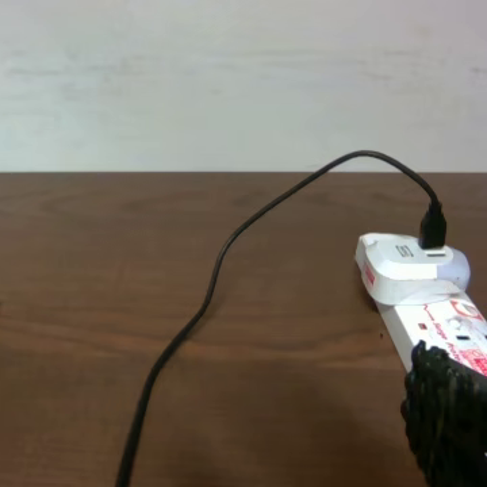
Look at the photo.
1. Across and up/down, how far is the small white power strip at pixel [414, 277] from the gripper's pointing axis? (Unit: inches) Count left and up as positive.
[-6.5, -3.2]
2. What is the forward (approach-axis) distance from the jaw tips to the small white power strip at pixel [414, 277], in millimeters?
202
